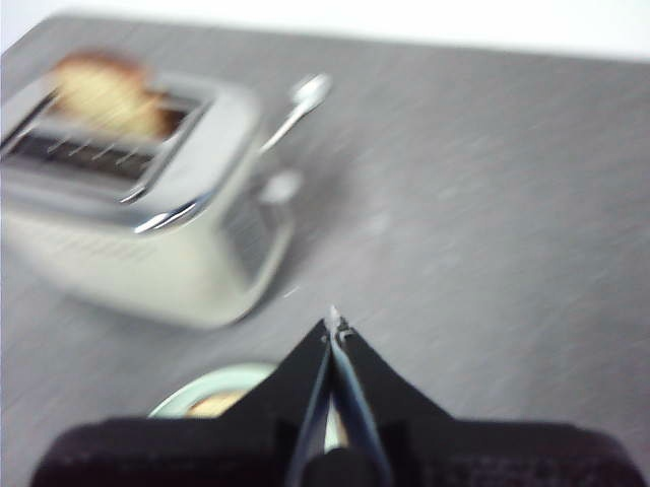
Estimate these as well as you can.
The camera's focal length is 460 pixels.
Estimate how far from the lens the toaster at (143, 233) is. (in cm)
33.1 centimeters
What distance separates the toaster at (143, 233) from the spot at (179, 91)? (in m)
0.143 meters
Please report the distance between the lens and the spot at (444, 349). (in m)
0.431 meters
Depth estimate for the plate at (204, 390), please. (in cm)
42.4 centimeters
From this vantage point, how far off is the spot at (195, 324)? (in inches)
18.9 inches
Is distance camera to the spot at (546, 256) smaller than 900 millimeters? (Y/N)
Y
